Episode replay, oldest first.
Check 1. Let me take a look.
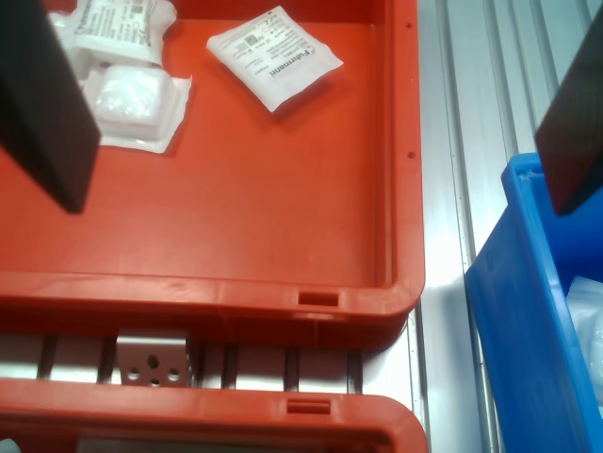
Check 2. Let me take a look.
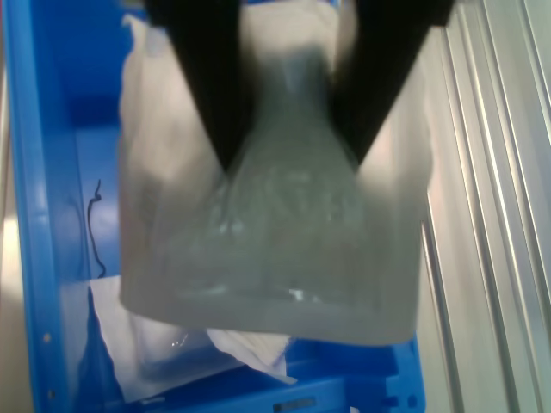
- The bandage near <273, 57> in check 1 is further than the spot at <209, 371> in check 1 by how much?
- 74 mm
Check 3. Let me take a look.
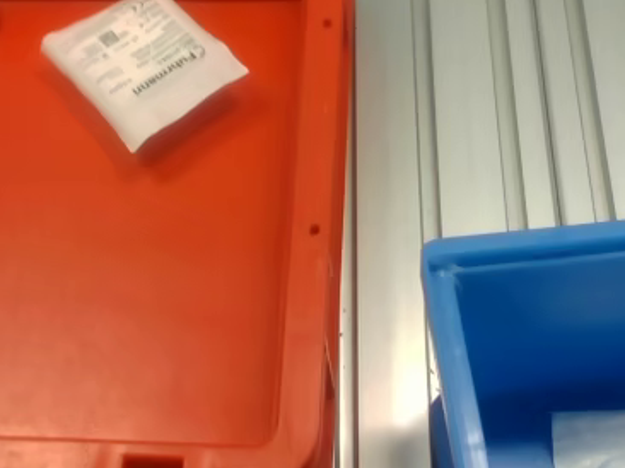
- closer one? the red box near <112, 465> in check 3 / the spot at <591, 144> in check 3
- The red box near <112, 465> in check 3
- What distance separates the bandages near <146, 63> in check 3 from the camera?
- 508 mm
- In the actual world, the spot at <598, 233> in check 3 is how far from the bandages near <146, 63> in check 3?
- 256 mm
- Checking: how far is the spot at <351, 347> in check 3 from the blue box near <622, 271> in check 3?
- 149 mm
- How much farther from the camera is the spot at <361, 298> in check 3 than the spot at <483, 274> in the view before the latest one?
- 94 mm
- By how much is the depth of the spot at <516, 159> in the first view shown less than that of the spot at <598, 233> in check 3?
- 56 mm
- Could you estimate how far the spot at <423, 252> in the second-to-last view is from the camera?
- 377 mm
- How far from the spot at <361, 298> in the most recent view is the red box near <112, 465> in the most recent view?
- 151 mm
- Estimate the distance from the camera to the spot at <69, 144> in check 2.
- 307 mm
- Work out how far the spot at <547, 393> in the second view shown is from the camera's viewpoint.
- 365 mm
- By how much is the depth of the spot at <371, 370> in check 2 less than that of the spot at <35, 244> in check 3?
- 248 mm
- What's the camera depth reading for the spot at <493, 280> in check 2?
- 381 mm
